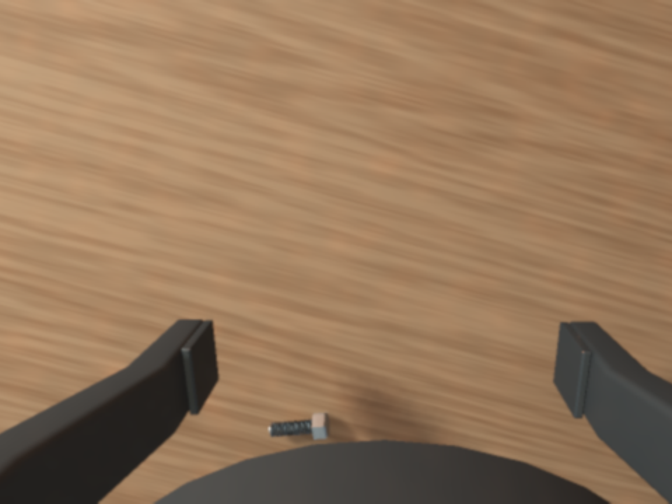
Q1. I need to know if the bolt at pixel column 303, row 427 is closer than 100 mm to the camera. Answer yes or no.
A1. no

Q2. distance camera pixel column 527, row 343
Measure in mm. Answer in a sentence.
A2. Pixel column 527, row 343 sits 186 mm from the camera.

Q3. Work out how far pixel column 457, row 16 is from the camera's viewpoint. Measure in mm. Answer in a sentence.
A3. The distance between the lens and pixel column 457, row 16 is 160 mm.

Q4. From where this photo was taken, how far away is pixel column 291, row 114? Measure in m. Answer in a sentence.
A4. The z-distance from the camera to pixel column 291, row 114 is 0.174 m.

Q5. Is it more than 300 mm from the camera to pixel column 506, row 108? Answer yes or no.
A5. no

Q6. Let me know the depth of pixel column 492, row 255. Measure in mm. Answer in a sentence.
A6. From the viewpoint of this photo, pixel column 492, row 255 is 179 mm away.

